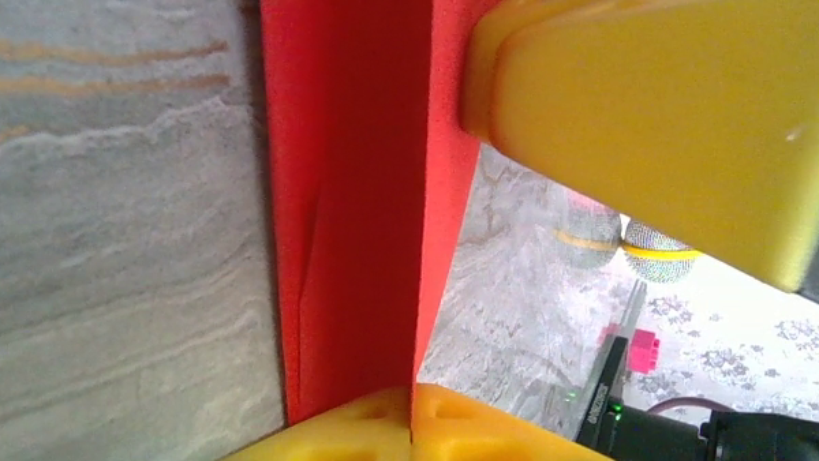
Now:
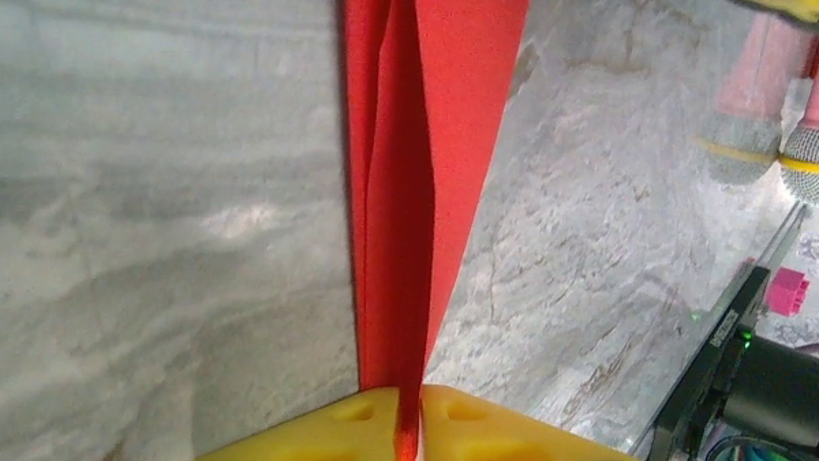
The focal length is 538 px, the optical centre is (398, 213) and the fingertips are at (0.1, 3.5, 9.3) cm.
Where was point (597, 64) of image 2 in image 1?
[463, 244]
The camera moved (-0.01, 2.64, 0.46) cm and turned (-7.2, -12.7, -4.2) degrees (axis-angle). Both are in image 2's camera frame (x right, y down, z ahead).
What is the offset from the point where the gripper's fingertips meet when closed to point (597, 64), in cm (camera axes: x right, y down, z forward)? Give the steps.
Match in image 1: (463, 244)
Lens distortion: small
With the camera's turn undone = (463, 244) rotated by (7.2, 12.7, 4.2) degrees = (589, 185)
Disparity in y = 185 - 64 = 121 px
Pixels from centre = 185 - 213 = -28 px
Depth = (focal length × move down - pixels from centre × move ahead) / disparity = (538 × 2.64 - (-28) × 0.46) / 121 = (1420.32 - (-12.88)) / 121 = 1433.2 / 121 = 11.8 cm
Right of the camera = (x - centre x) × depth / focal length = (597 - 398) × 11.8 / 538 = 4.4 cm
Down from the camera = (y - centre y) × depth / focal length = (64 - 213) × 11.8 / 538 = -3.3 cm
From the fingertips = (right, down, depth) - fingertips = (4.4, -3.3, 11.8) - (0.1, 3.5, 9.3) = (4.3, -6.8, 2.5) cm
Between the fingers? no
